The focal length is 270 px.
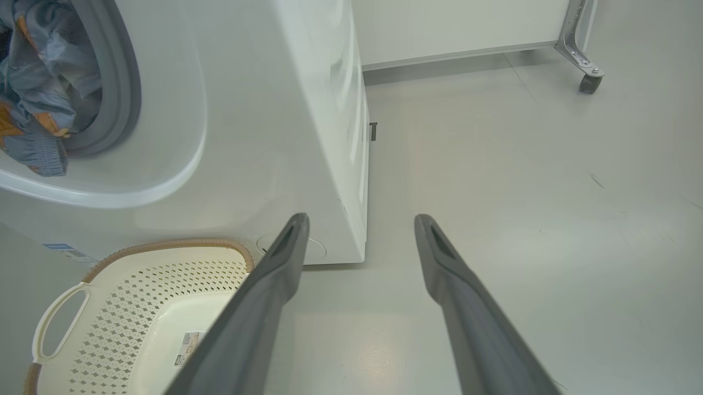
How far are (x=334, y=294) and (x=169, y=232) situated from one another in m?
0.26

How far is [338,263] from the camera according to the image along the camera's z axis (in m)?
0.47

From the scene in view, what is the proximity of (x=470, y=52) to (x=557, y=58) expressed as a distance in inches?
10.88

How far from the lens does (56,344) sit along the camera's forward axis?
33.3cm

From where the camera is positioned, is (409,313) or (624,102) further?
(624,102)

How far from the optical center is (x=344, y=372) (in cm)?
36.0

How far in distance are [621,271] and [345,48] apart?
51.8cm

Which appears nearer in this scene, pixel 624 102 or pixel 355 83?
pixel 355 83

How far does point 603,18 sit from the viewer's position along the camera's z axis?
886mm

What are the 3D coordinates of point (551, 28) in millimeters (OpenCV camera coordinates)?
(527, -439, 676)

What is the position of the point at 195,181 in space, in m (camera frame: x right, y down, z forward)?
(-0.167, -0.016, 0.293)

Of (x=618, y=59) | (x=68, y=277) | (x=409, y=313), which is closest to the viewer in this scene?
(x=409, y=313)

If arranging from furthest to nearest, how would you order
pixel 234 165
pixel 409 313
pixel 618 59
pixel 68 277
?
pixel 618 59
pixel 68 277
pixel 409 313
pixel 234 165

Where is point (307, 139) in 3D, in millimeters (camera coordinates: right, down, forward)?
(-38, -51, 244)

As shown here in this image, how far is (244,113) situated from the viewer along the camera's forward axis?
0.738ft

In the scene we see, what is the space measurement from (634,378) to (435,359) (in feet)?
0.77

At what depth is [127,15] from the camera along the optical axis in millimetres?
186

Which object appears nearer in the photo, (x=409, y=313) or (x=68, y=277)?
(x=409, y=313)

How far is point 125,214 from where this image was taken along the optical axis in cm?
34.6

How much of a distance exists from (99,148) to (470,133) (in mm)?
652

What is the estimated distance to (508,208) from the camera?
47.7 centimetres

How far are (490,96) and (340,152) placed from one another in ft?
1.91

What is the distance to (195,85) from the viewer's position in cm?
21.7
